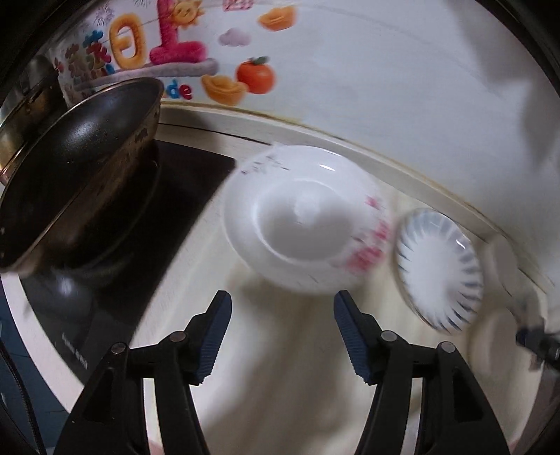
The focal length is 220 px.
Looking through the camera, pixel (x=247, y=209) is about 25.8 centimetres away.
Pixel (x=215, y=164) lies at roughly 28.2 centimetres from the camera.
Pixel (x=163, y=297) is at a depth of 19.3 centimetres.
